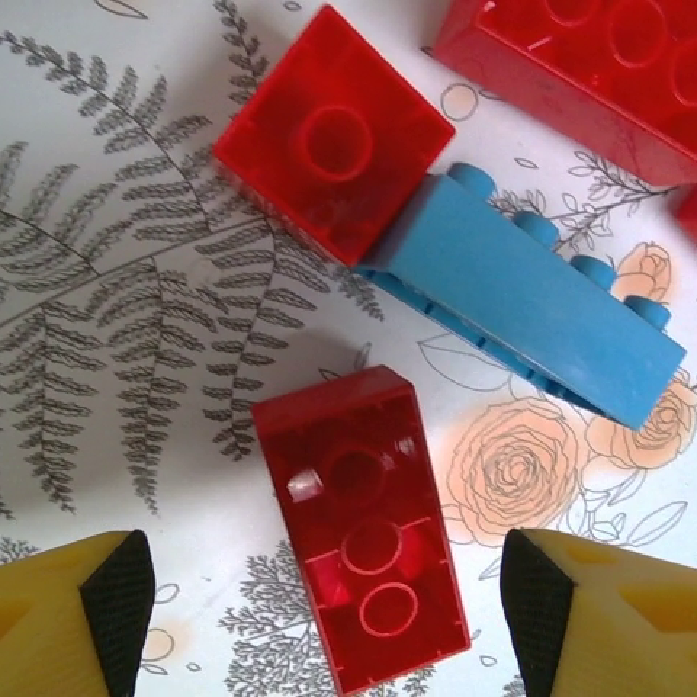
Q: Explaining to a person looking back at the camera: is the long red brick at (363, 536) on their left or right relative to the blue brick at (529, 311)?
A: right
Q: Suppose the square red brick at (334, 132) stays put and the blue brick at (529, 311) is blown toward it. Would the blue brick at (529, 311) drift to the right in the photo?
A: no
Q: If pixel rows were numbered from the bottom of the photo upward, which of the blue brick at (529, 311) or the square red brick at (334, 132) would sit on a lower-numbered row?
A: the blue brick
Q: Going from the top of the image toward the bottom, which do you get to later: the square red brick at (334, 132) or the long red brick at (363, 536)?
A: the long red brick
